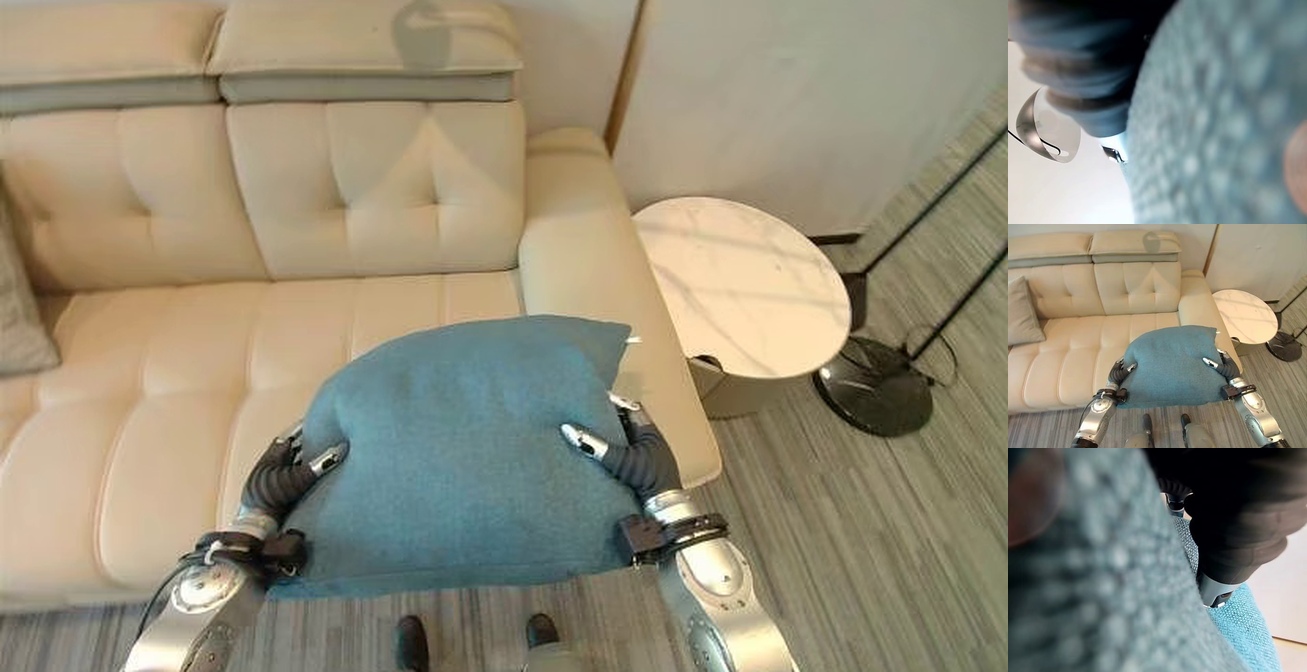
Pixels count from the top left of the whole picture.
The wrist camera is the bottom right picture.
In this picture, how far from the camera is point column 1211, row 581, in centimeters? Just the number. 7.9
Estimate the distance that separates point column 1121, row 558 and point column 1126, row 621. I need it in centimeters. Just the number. 2.1
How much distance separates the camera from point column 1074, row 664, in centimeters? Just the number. 3.8
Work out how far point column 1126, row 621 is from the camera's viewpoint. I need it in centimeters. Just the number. 4.6
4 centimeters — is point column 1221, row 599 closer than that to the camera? Nope.
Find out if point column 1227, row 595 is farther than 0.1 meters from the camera Nope.
